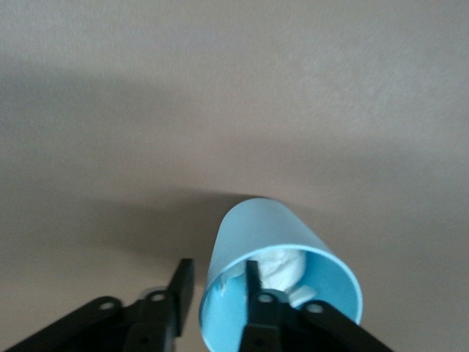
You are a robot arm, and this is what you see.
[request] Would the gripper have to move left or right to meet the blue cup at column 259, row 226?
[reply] right
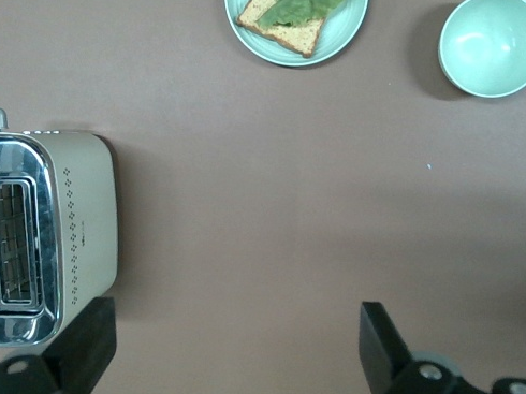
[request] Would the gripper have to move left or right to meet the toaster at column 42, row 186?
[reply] left
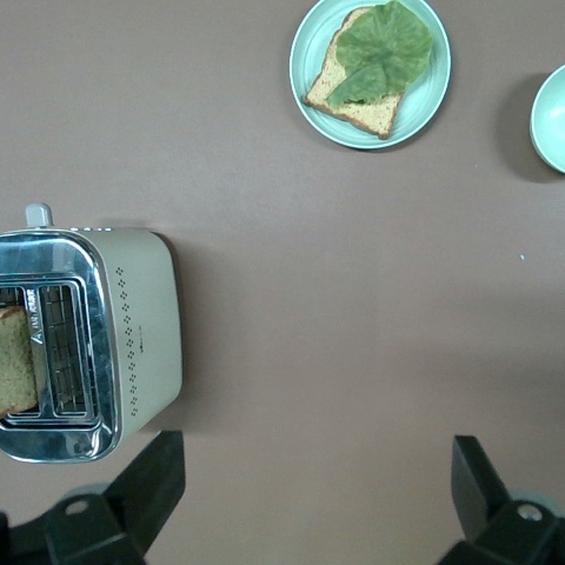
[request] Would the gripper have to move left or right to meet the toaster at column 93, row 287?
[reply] left
